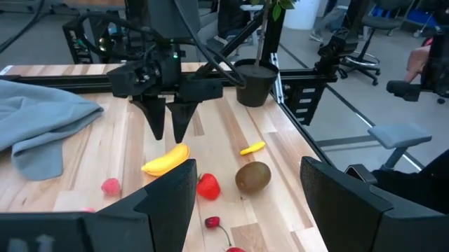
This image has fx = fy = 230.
(1) Is the gripper more to the left than the small red strawberry at (208, 190) is?
Solution: No
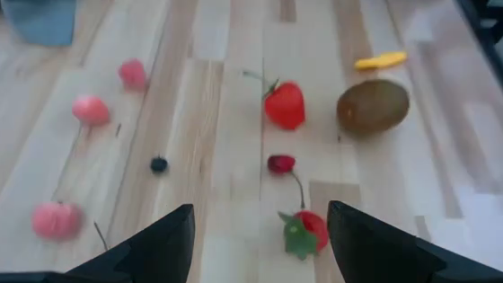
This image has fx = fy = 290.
(2) Is the gripper more to the left than the dark berry at (159, 164) is?
Solution: No
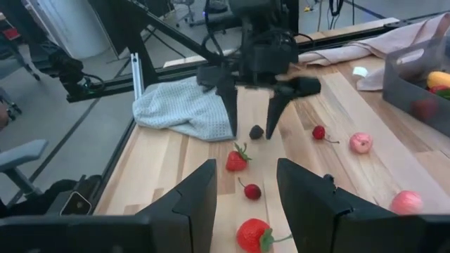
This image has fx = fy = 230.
(3) Is the gripper more to the left than the dark berry at (256, 132) is?
Solution: Yes
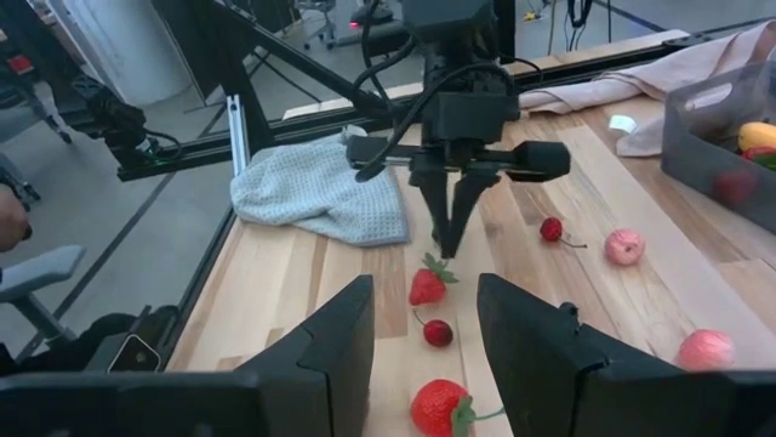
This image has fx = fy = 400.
(4) Is the gripper more to the left than the strawberry at (432, 277) is?
Solution: Yes
